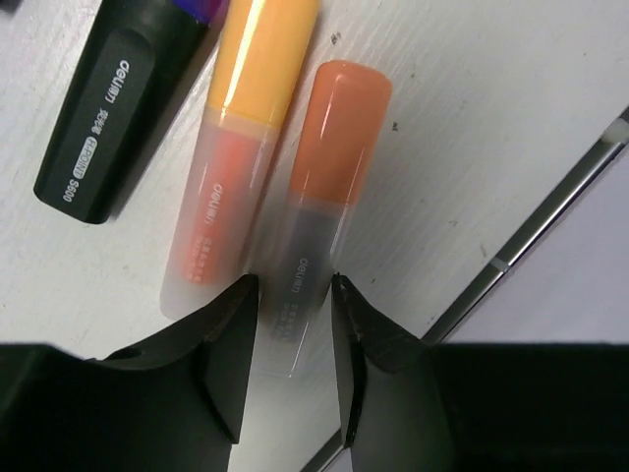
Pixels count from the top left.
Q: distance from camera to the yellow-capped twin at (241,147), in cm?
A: It's about 11.7 cm away.
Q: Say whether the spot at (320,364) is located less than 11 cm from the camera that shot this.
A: no
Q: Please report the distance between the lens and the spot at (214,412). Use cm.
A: I'd estimate 8.6 cm.
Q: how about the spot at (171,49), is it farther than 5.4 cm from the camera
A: yes
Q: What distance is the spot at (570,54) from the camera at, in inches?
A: Depth: 5.1 in.
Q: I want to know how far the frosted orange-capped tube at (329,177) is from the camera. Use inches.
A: 4.9 in, roughly.
